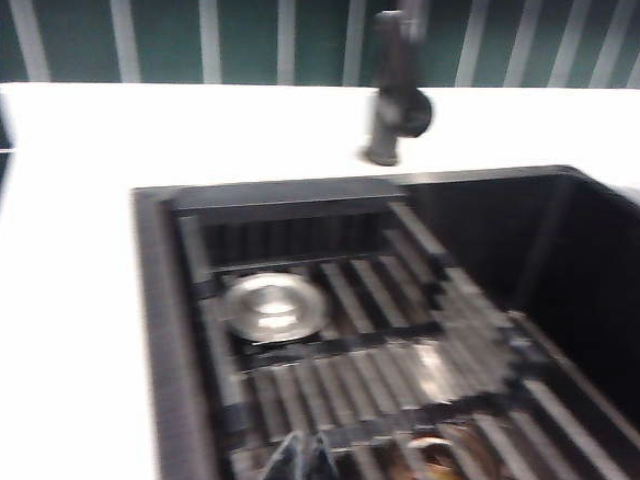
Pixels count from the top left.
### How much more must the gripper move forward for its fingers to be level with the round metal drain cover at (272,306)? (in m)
That'd be 0.264 m.

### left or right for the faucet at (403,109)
Right.

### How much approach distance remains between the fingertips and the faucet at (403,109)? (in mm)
About 397 mm.

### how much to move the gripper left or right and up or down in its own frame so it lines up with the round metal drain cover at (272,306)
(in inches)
Shift 2.4 in to the left and 5.9 in down.

